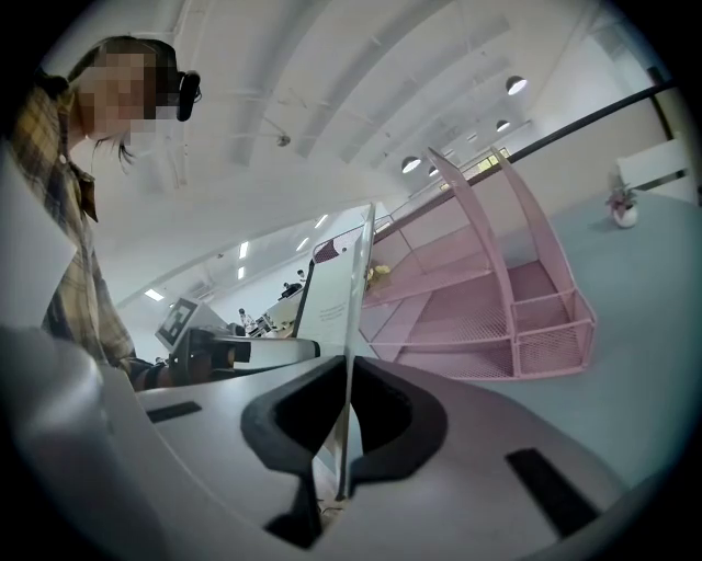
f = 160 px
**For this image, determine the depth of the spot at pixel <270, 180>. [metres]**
2.68

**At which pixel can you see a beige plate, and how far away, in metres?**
Beige plate not found

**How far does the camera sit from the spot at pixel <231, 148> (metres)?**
1.94

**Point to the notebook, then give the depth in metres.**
<335, 297>, 0.16 m

